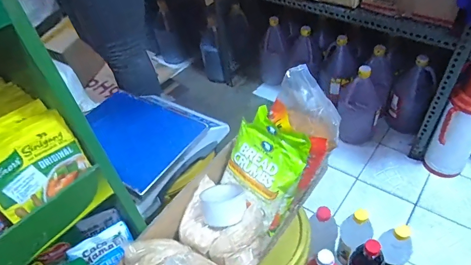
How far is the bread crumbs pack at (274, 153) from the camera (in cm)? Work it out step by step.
Endpoints: (238, 132), (300, 180)
Actual size ≈ 15.1 cm
Size in the image = √((300 − 238)² + (180 − 132)²) = 78 px
Focal length ≈ 350 px
Distance = focal length × actual size ÷ size in the image = 350 × 15.1 ÷ 78 = 67.8 cm
